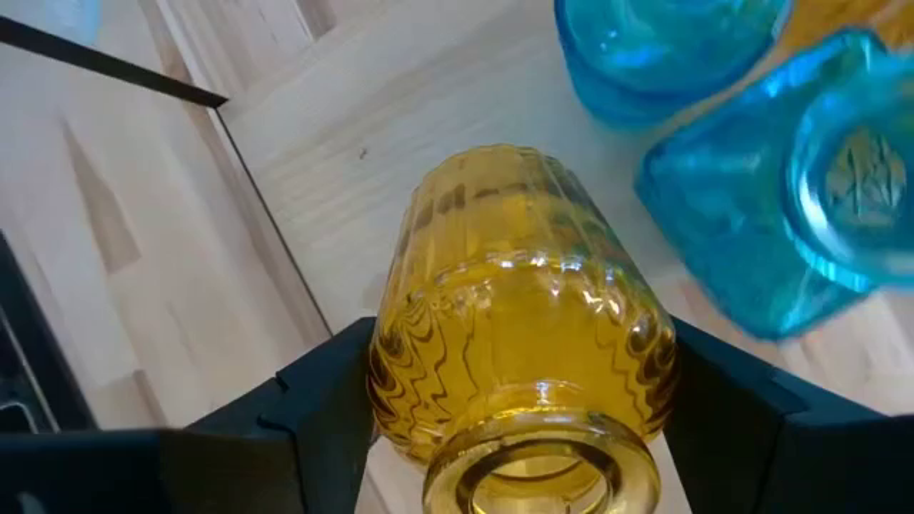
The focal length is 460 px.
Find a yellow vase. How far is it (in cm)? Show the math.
Location: (521, 383)
Opposite edges: (376, 329), (671, 329)
Size in the image = 671 - 376 = 295 px
Actual size: about 5.1 cm
Depth = focal length * actual size / size in the image = 460 * 5.1 / 295 = 8.0 cm
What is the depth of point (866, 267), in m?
0.098
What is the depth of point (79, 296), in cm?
33.4
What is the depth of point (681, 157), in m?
0.132
